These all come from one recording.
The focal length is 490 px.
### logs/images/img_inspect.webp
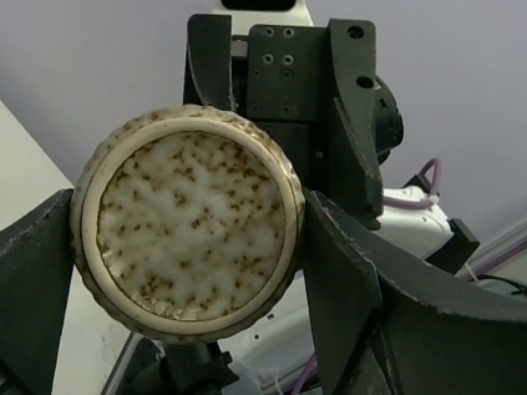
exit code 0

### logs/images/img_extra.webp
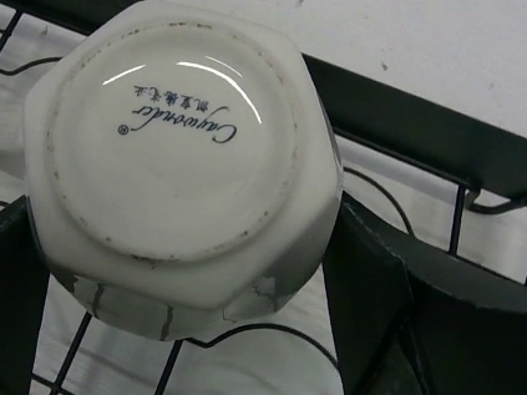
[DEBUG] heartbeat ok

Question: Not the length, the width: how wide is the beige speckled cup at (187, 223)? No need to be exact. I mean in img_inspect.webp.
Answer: ~62 mm

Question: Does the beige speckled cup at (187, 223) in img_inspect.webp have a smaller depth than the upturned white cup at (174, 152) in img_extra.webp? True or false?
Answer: False

